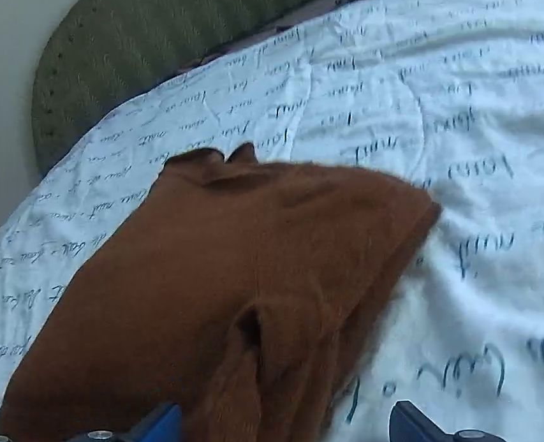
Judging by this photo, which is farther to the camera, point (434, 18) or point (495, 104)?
point (434, 18)

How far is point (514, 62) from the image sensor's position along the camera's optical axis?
0.344m

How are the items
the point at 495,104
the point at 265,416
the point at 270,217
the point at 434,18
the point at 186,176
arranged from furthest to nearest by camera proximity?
the point at 434,18
the point at 186,176
the point at 495,104
the point at 270,217
the point at 265,416

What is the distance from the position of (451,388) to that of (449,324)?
31 mm

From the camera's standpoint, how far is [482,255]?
0.656ft

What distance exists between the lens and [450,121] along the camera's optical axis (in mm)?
314

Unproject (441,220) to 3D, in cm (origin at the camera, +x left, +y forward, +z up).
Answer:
(-8.6, 23.3, 0.2)

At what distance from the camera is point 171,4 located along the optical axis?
114.1cm

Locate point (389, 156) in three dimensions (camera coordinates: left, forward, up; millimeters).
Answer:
(-79, 318, 45)

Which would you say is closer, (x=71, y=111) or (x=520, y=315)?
(x=520, y=315)

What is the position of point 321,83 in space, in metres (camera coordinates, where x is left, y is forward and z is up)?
(-0.051, 0.486, 0.145)

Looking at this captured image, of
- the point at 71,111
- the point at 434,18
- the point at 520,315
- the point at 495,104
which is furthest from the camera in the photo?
the point at 71,111

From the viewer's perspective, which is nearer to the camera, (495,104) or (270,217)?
(270,217)

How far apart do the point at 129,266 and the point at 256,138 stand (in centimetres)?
22.0

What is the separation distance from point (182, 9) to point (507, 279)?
118.5 cm

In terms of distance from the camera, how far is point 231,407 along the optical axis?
0.134 metres

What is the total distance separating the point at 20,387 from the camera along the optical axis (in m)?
0.219

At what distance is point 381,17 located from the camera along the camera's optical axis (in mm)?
548

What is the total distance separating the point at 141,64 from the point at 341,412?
45.17 inches

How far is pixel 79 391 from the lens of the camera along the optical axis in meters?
0.200

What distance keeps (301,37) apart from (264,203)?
0.412 m

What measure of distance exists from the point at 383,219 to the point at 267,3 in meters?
1.209

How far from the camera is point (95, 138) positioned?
742 mm
